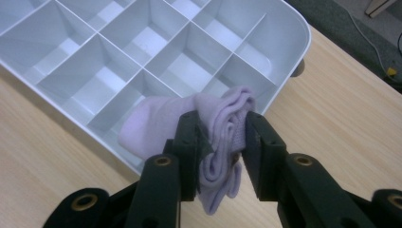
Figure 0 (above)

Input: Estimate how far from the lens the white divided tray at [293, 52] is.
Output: Approximately 24.7 centimetres.
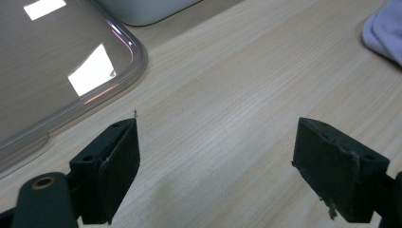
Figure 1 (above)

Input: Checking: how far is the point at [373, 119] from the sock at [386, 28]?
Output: That's roughly 10.9 centimetres.
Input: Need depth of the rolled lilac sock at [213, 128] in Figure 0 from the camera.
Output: Looks like 9.2 centimetres.
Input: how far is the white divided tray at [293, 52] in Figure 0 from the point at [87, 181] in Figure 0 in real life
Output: 28.2 centimetres
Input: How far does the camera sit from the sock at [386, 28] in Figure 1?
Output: Roughly 19.3 centimetres.
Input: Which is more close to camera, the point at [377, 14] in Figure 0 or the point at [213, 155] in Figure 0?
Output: The point at [213, 155] in Figure 0.
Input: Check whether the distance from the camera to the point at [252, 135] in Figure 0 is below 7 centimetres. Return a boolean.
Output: False
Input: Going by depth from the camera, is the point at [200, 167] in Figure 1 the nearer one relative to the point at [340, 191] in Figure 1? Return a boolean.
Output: False
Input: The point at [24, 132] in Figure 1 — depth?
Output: Depth: 14.5 centimetres.
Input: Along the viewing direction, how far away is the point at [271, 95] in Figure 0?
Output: That's 20.7 centimetres.
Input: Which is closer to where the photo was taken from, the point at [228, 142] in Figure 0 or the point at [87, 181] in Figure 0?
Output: The point at [228, 142] in Figure 0 is closer to the camera.
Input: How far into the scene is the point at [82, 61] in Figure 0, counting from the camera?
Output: Its depth is about 22.5 centimetres.
